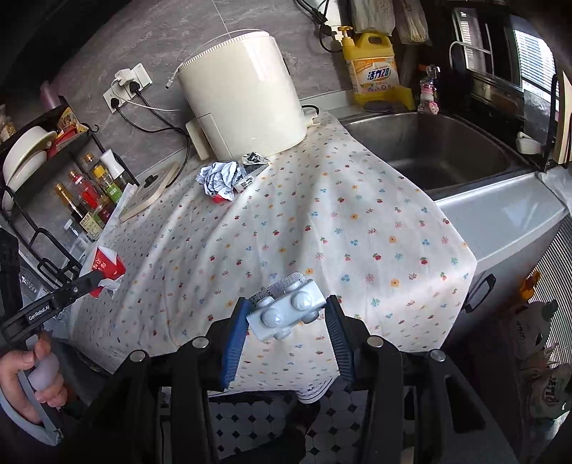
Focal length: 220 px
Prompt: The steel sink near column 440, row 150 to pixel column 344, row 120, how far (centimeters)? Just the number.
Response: 26.0

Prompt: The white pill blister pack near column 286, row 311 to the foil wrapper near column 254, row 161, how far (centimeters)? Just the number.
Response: 30.3

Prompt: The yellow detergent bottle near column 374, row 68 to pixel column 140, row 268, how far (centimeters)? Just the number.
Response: 69.6

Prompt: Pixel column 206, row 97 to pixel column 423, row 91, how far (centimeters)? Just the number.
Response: 42.5

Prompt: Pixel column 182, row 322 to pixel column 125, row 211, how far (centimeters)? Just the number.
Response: 46.7

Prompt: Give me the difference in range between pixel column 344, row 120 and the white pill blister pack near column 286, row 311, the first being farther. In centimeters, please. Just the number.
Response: 34.0

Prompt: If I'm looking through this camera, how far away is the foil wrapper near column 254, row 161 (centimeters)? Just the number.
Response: 35.3

